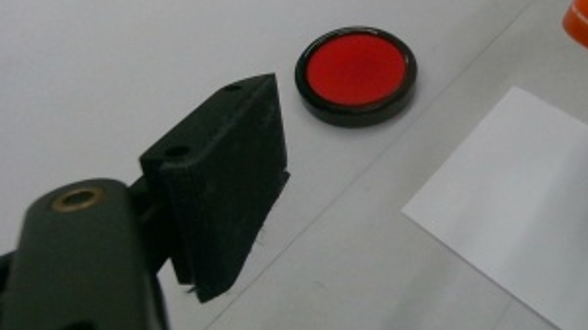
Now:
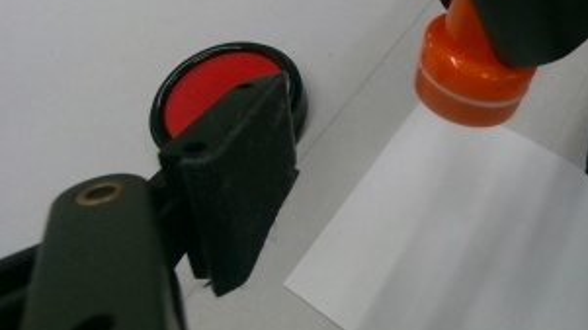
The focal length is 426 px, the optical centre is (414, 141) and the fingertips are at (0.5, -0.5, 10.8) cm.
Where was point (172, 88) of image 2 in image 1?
[308, 63]
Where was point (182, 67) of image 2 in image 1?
[314, 44]
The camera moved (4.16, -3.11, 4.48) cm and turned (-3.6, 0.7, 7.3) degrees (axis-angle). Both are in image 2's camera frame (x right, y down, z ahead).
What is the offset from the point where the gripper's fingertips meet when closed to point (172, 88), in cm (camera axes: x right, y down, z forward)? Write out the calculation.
Same point in image 1: (308, 63)
Lens distortion: small
With the camera's turn undone = (308, 63) rotated by (3.6, -0.7, -7.3) degrees = (290, 50)
Parallax in x = 290 - 172 = 118 px
Pixels from centre = 290 - 414 = -124 px
Depth = (focal length * move right - pixels from centre * move ahead) / parallax = (426 * 4.16 - (-124) * 4.48) / 118 = (1772.16 - (-555.52)) / 118 = 2327.68 / 118 = 19.7 cm
Right of the camera = (x - centre x) * depth / focal length = (172 - 414) * 19.7 / 426 = -11.2 cm
Down from the camera = (y - centre y) * depth / focal length = (88 - 141) * 19.7 / 426 = -2.5 cm
Offset = (right, down, depth) - fingertips = (-11.2, -2.5, 19.7) - (0.5, -0.5, 10.8) = (-11.7, -2.0, 8.9) cm
If I closed now, would that point be between the fingertips? no
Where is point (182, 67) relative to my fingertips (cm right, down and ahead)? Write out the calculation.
Same point in image 1: (314, 44)
Lens distortion: small
With the camera's turn undone = (314, 44) rotated by (3.6, -0.7, -7.3) degrees = (293, 29)
Parallax in x = 293 - 182 = 111 px
Pixels from centre = 293 - 414 = -121 px
Depth = (focal length * move right - pixels from centre * move ahead) / parallax = (426 * 4.16 - (-121) * 4.48) / 111 = (1772.16 - (-542.08)) / 111 = 2314.24 / 111 = 20.8 cm
Right of the camera = (x - centre x) * depth / focal length = (182 - 414) * 20.8 / 426 = -11.3 cm
Down from the camera = (y - centre y) * depth / focal length = (67 - 141) * 20.8 / 426 = -3.6 cm
Offset = (right, down, depth) - fingertips = (-11.3, -3.6, 20.8) - (0.5, -0.5, 10.8) = (-11.8, -3.1, 10.0) cm
If I closed now, would that point be between the fingertips? no
